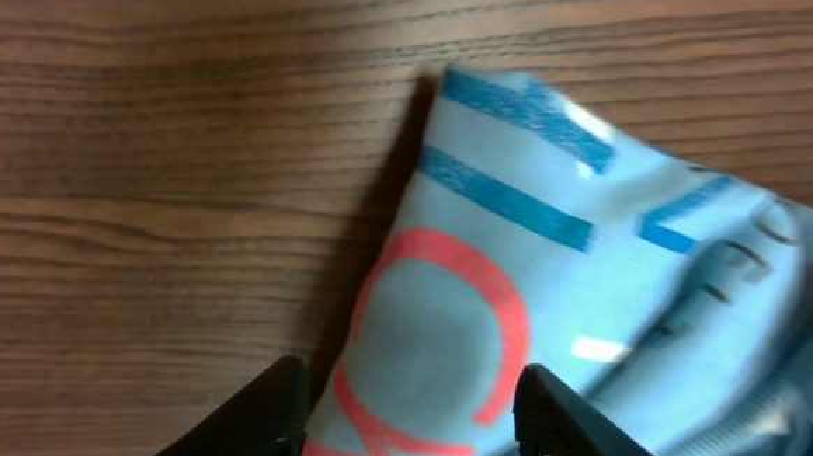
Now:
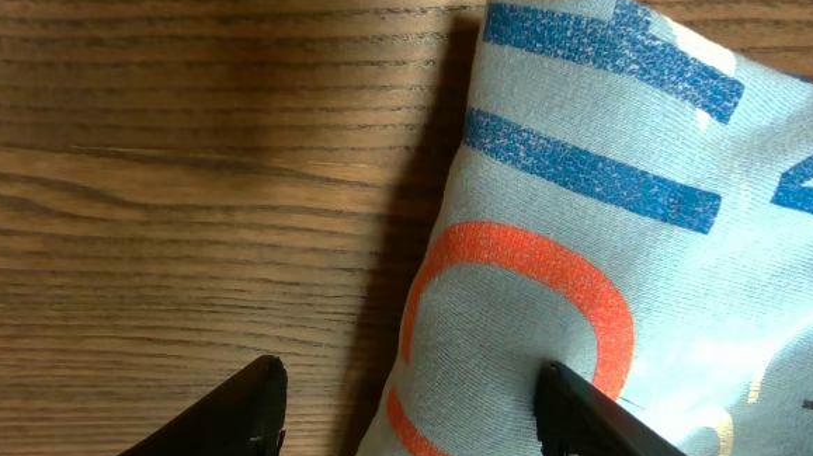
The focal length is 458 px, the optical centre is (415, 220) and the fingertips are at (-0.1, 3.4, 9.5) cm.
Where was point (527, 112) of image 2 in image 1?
[462, 150]
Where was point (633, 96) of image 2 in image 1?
[535, 147]
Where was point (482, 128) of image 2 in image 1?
[430, 158]
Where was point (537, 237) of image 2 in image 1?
[461, 243]
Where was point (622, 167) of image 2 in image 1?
[526, 197]
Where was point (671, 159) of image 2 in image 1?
[561, 195]
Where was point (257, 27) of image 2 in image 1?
[265, 99]
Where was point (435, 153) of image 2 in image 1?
[388, 190]
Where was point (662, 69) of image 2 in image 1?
[556, 130]
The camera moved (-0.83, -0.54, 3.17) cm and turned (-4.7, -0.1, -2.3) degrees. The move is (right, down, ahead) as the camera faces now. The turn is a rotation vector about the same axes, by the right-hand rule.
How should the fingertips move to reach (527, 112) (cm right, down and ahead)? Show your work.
In image 1: (462, 150)
Lens distortion: small
Corrected for the turn = (462, 150) rotated by (4.7, 0.1, 2.3) degrees = (467, 113)
Disparity in x = 467 - 527 = -60 px
Pixels from centre = 467 - 415 = 52 px
Depth = (focal length × move right - pixels from centre × move ahead) / disparity = (458 × (-0.83) - 52 × 3.17) / (-60) = (-380.14 - 164.84) / (-60) = -544.98 / (-60) = 9.1 cm
Right of the camera = (x - centre x) × depth / focal length = (527 - 415) × 9.1 / 458 = 2.2 cm
Down from the camera = (y - centre y) × depth / focal length = (112 - 220) × 9.1 / 458 = -2.1 cm
Offset = (right, down, depth) - fingertips = (2.2, -2.1, 9.1) - (-0.1, 3.4, 9.5) = (2.3, -5.5, -0.4) cm
Would the fingertips close on that exact spot? no
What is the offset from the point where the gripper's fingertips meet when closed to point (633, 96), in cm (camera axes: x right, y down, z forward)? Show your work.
In image 1: (535, 147)
Lens distortion: small
Corrected for the turn = (535, 147) rotated by (4.7, 0.1, 2.3) degrees = (541, 113)
Disparity in x = 541 - 633 = -92 px
Pixels from centre = 541 - 415 = 126 px
Depth = (focal length × move right - pixels from centre × move ahead) / disparity = (458 × (-0.83) - 126 × 3.17) / (-92) = (-380.14 - 399.42) / (-92) = -779.56 / (-92) = 8.5 cm
Right of the camera = (x - centre x) × depth / focal length = (633 - 415) × 8.5 / 458 = 4.0 cm
Down from the camera = (y - centre y) × depth / focal length = (96 - 220) × 8.5 / 458 = -2.3 cm
Offset = (right, down, depth) - fingertips = (4.0, -2.3, 8.5) - (-0.1, 3.4, 9.5) = (4.1, -5.7, -1.0) cm
Would the fingertips close on that exact spot? no
